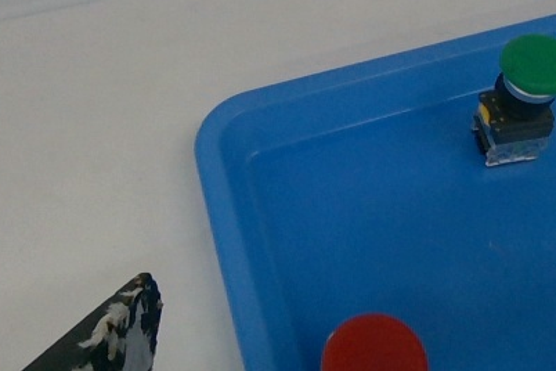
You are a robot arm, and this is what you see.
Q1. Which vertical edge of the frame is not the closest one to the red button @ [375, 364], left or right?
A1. left

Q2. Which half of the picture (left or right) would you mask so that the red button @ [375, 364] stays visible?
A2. left

